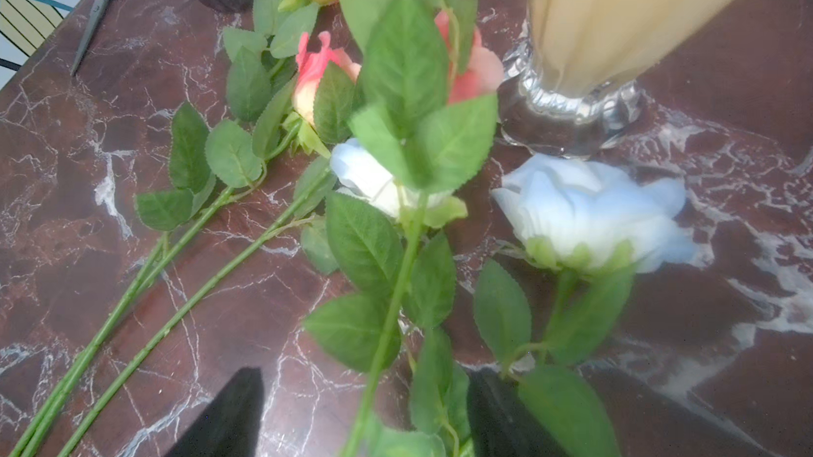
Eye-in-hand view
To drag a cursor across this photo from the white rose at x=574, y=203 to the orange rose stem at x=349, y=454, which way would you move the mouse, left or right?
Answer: Left
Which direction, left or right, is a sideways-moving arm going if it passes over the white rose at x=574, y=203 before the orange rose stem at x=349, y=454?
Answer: Left
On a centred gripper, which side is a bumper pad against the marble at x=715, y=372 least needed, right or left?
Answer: Left
